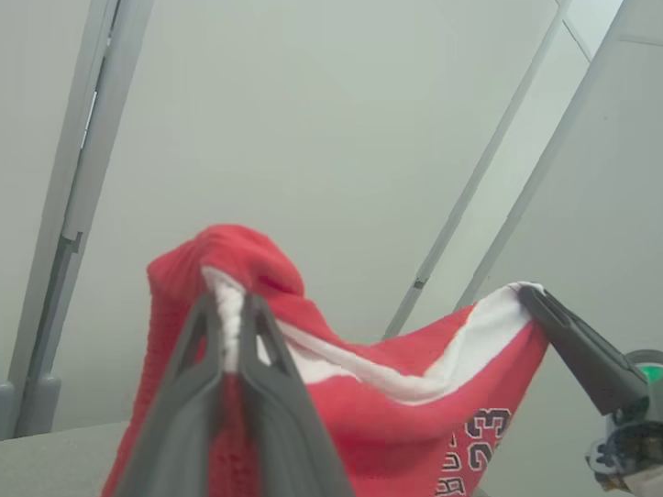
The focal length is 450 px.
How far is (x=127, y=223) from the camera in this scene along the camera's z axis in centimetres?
55.3

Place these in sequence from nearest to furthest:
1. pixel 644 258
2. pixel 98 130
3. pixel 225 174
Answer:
pixel 98 130
pixel 225 174
pixel 644 258

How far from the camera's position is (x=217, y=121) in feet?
1.915

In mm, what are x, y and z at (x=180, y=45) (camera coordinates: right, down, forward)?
(-172, -236, 507)

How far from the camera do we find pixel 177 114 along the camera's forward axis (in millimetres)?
541

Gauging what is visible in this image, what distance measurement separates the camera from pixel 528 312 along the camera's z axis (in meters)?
0.291

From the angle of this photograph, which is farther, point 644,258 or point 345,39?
point 644,258

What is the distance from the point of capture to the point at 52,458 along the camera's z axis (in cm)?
39.1

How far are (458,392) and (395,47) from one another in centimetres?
63.8

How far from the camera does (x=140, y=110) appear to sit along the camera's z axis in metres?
0.506

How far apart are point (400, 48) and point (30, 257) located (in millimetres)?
615

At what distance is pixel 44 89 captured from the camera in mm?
423

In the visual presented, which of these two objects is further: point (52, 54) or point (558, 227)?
point (558, 227)

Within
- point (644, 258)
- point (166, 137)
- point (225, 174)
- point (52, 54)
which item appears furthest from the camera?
point (644, 258)

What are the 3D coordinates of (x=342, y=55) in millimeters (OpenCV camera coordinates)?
(14, -276, 672)

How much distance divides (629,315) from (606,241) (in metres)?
0.132

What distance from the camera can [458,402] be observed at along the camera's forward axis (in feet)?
0.713

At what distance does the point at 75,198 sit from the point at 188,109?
0.177 metres

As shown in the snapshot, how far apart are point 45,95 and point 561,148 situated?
879mm

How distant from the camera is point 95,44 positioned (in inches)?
17.41

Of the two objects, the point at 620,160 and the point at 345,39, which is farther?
the point at 620,160

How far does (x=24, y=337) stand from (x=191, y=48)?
416 mm

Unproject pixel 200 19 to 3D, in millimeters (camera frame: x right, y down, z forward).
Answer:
(-149, -265, 511)
